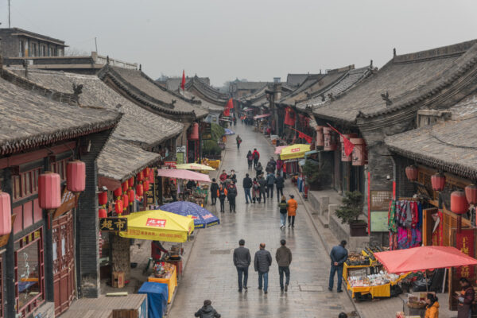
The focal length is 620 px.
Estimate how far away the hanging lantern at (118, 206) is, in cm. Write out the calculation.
Edges: (118, 198), (119, 214)
Physical span ≈ 37.8 cm
Span in pixels = sqrt((119 - 118)^2 + (214 - 198)^2) = 16 px
Distance = focal length * physical span / span in pixels = 620 * 37.8 / 16 = 1464.8 cm
